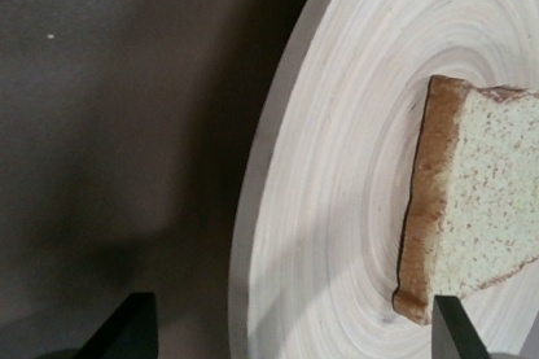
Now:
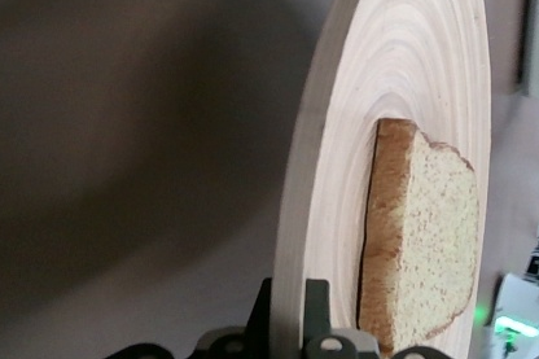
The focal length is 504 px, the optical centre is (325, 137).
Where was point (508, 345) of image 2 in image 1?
out of view
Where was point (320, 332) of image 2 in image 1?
on the gripper
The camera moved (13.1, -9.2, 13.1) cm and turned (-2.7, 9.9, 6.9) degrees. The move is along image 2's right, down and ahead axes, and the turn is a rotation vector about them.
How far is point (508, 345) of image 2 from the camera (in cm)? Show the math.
In image 1: out of view, so can't triangulate
Depth by eye: about 104.4 cm
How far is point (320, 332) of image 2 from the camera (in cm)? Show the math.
In image 1: it moves with the camera, so can't triangulate
Depth by eye: about 12.7 cm
